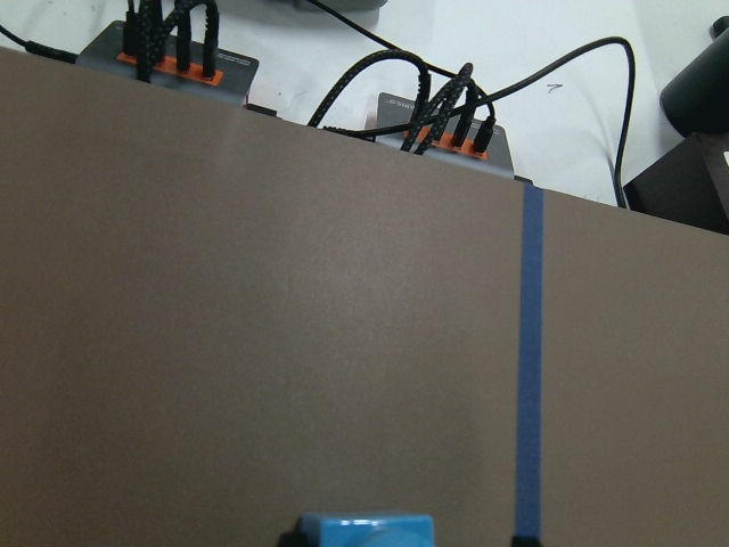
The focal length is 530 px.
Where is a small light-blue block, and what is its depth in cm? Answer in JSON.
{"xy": [366, 531], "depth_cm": 14.7}
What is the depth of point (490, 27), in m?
0.439
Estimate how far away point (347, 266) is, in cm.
20.7
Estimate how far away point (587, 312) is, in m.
0.228
